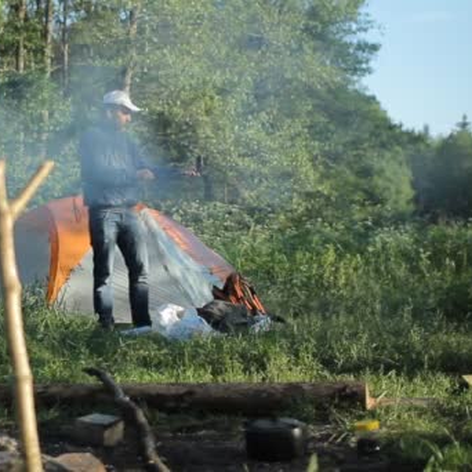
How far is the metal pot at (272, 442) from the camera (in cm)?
390.6
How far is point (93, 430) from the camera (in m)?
4.207
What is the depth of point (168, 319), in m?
7.379
